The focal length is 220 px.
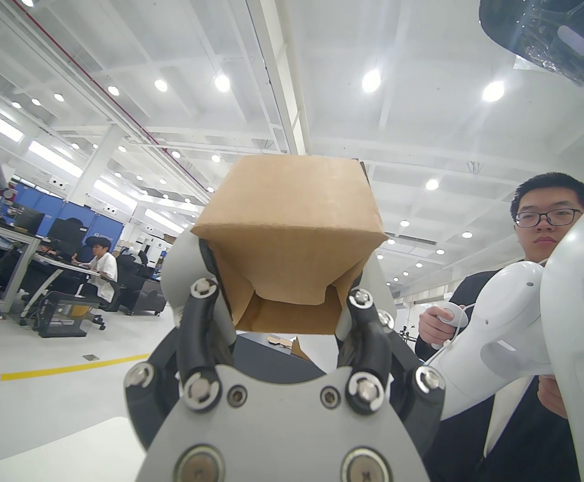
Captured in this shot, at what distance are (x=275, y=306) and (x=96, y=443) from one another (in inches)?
27.64

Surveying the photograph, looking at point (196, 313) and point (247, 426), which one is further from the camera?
point (196, 313)

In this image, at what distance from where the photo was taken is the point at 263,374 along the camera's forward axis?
1014mm

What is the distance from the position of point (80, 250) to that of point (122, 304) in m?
1.610

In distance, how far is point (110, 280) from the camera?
2.641m

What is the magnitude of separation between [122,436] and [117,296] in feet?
12.231

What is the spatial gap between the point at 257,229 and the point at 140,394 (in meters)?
0.066

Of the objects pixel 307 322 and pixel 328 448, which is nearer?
pixel 328 448

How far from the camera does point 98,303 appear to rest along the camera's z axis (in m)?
2.503

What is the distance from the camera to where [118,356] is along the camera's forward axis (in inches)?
85.69

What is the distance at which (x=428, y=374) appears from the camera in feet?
0.226

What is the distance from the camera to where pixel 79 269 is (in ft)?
7.658

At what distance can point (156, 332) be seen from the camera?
3276mm

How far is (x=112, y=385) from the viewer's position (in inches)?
66.18

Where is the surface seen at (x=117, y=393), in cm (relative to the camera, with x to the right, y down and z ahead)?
(-131.2, 116.8, 160.4)

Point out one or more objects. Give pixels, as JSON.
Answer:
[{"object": "carton", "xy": [287, 220]}]

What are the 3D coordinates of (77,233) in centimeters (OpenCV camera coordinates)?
(-233.9, -11.9, 233.8)

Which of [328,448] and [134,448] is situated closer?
[328,448]
